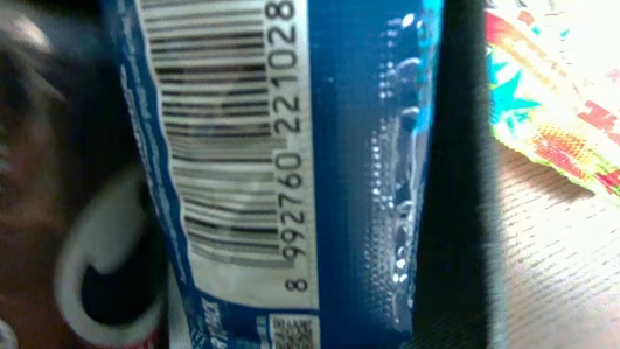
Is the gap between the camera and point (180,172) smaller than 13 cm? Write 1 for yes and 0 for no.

1

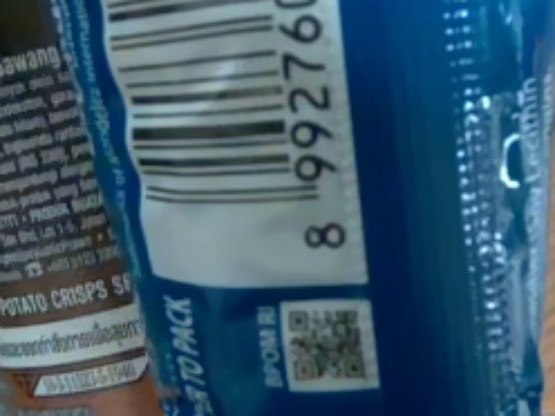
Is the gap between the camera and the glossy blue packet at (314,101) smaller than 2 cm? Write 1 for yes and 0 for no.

0

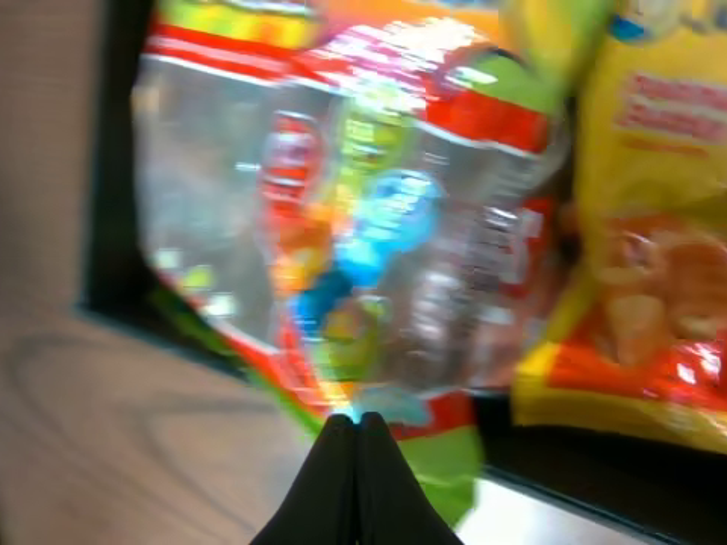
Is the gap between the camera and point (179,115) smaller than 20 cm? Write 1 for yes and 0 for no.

1

